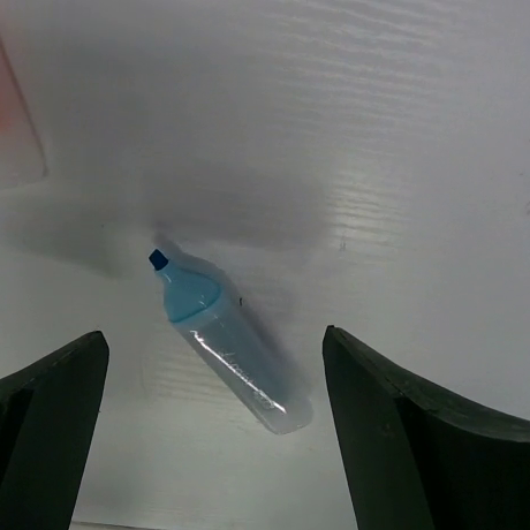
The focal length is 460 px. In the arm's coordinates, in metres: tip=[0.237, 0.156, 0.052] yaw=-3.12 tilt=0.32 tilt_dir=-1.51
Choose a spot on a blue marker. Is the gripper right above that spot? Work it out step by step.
Blue marker: at (201, 310)
Spot straight below the gripper: (216, 309)
Error right in the image ≈ -0.006 m
Error up in the image ≈ 0.000 m
Image right, in the arm's axes = (cos(yaw), sin(yaw)) = (cos(-3.12), sin(-3.12)) = (-1.000, -0.022)
Image up, in the arm's axes = (-sin(yaw), cos(yaw)) = (0.022, -1.000)
Move = error right × image right + error up × image up = -0.006 × (-1.000, -0.022) + 0.000 × (0.022, -1.000) = (0.006, 0.000) m
New position = tip + move = (0.237, 0.156) + (0.006, 0.000) = (0.243, 0.156) m
Length of the move = √(0.006² + 0.000²) = 0.006 m
Lined up (within 0.02 m)? 0.006 < 0.02, so yes
